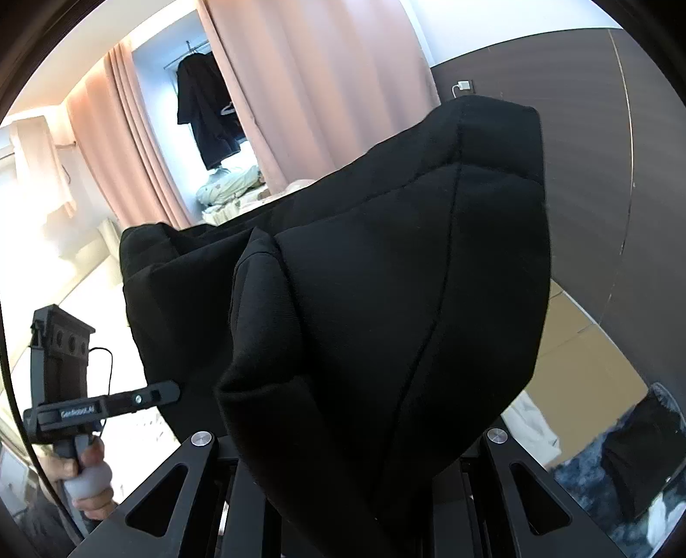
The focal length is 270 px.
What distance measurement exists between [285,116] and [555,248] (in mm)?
1762

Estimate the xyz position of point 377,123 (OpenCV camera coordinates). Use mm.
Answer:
(231, -1062, 1588)

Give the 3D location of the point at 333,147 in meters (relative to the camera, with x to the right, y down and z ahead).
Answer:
(-0.064, -0.881, 1.638)

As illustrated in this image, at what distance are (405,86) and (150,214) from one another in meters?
2.062

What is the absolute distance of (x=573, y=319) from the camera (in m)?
0.837

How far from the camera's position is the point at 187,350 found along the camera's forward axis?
0.165 meters

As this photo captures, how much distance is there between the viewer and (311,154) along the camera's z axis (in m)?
1.664

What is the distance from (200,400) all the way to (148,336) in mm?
65

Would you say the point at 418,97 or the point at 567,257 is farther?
the point at 418,97

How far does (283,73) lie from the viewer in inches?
53.24

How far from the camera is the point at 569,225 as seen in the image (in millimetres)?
873

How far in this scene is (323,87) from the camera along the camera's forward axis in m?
1.425

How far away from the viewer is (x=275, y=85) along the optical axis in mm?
1385

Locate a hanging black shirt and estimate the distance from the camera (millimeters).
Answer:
(208, 102), 1608 millimeters

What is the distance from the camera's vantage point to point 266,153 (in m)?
1.590

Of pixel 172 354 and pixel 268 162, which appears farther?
pixel 268 162

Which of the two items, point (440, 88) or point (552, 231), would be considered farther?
point (440, 88)

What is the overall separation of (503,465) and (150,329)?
22.0 cm
